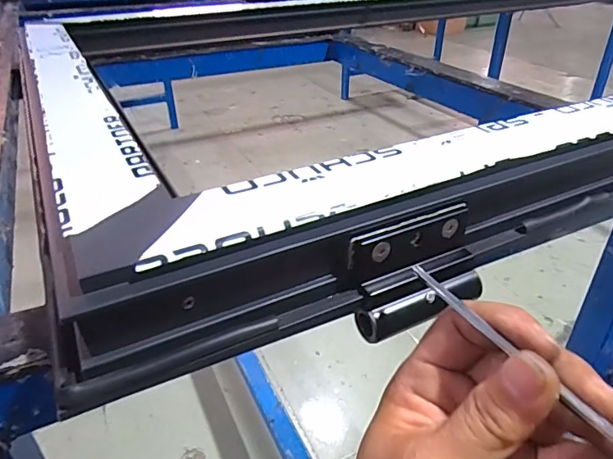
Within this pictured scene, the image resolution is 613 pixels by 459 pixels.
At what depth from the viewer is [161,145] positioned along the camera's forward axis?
2.563 metres

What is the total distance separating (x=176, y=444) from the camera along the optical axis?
105.1 centimetres

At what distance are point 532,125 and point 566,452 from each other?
8.48 inches

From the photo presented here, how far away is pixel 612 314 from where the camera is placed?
51.8 cm

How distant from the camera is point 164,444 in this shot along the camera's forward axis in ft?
3.457

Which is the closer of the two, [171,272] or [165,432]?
[171,272]

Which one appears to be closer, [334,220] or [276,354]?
[334,220]

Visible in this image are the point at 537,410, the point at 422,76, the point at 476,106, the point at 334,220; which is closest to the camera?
the point at 537,410

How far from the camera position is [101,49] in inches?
29.19

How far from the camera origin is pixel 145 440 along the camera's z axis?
3.506ft

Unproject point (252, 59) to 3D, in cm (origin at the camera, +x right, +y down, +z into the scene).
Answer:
(-9.7, -30.6, 85.5)

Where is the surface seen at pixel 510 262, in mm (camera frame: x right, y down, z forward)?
(698, 114, 1619)

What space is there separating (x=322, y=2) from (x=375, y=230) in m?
0.801

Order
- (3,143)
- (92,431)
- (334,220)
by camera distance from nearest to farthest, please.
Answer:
(334,220)
(3,143)
(92,431)

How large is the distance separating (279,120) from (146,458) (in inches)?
80.31

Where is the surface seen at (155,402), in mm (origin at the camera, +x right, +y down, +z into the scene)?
(-359, 413, 1134)

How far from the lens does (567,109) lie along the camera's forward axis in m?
0.357

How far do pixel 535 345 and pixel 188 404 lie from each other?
107.7 cm

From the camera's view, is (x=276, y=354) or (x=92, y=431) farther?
(x=276, y=354)

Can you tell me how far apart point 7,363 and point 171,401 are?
1.003m

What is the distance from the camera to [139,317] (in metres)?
0.201

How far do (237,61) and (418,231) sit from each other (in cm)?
68.6

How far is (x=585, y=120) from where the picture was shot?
1.093 feet
